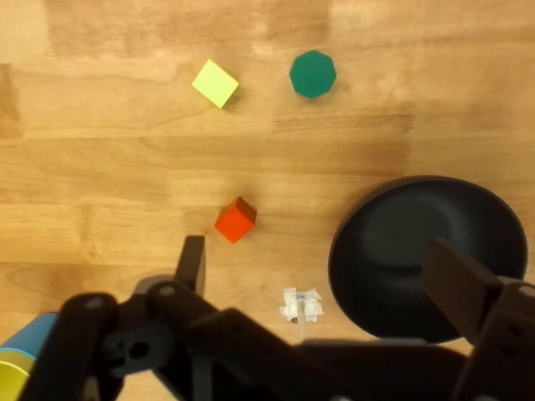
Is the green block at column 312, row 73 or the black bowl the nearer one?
the green block
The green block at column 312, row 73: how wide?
about 1.4in
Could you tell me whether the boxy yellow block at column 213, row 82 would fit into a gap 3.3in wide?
yep
